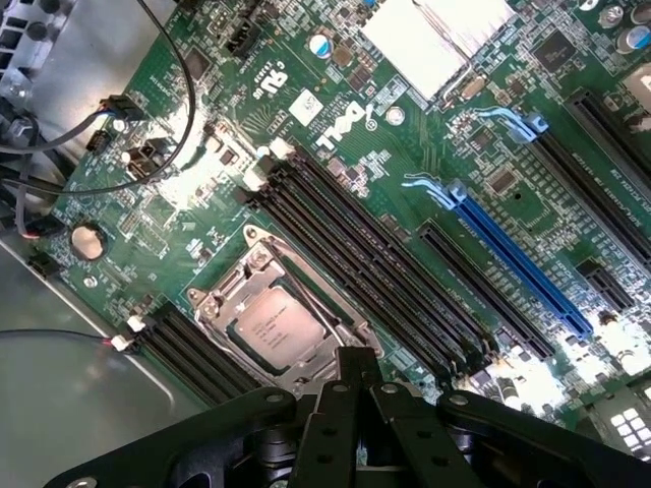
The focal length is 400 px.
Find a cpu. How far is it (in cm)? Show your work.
Location: (277, 323)
Edge pixels: (249, 305), (303, 356)
Span in the image = √((303 − 249)² + (356 − 305)²) = 74 px
Physical span ≈ 4.2 cm
Depth = focal length × physical span / span in the image = 400 × 4.2 / 74 = 22.7 cm
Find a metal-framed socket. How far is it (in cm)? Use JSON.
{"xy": [227, 300], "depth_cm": 22.4}
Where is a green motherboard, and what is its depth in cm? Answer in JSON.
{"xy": [336, 122], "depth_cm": 18.6}
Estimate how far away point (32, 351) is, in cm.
21.4
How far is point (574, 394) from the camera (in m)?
0.207
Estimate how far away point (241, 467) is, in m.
0.095
